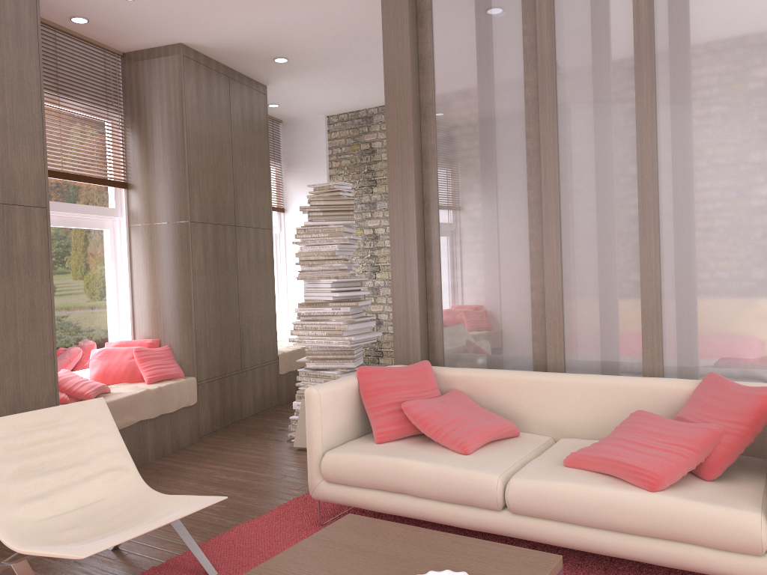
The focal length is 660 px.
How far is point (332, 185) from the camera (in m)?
5.426
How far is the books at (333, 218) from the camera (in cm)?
546.2
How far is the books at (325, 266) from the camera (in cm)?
545.2
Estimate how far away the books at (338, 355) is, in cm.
541.7
